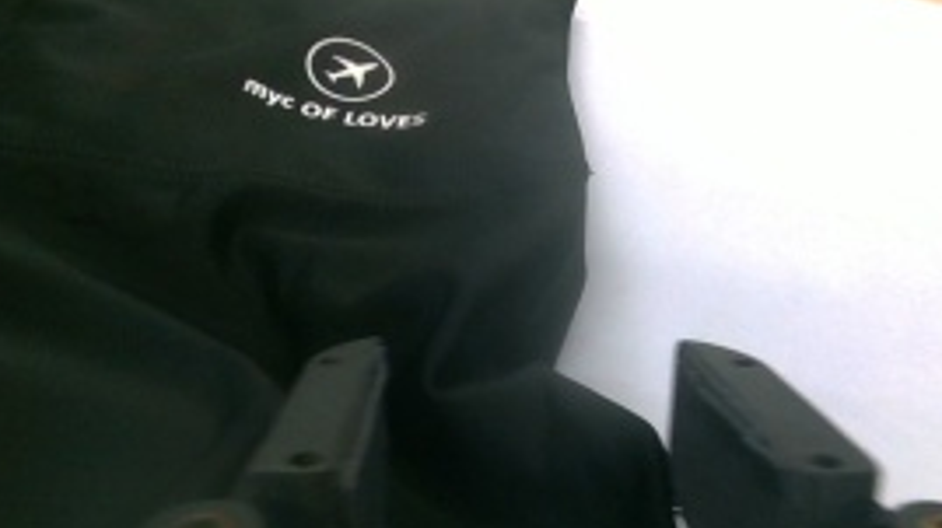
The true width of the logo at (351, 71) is 21 mm.
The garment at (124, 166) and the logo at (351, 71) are 60 mm apart.
